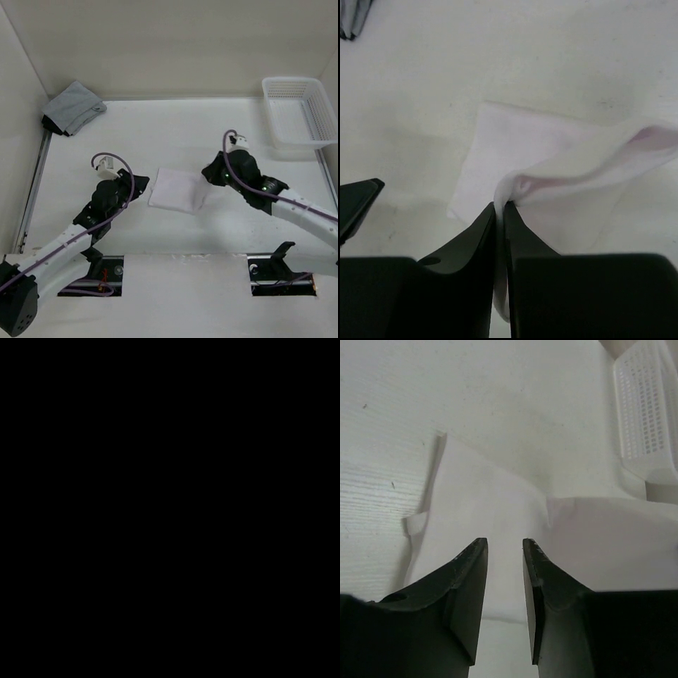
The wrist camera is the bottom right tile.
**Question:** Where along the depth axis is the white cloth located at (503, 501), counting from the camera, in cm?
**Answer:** 33.0

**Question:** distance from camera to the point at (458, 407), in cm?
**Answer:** 30.0

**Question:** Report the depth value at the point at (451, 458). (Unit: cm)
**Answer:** 28.2

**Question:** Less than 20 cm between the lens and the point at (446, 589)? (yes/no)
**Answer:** Yes.

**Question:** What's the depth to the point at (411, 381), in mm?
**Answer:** 261

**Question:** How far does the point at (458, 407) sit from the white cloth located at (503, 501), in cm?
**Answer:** 11.3

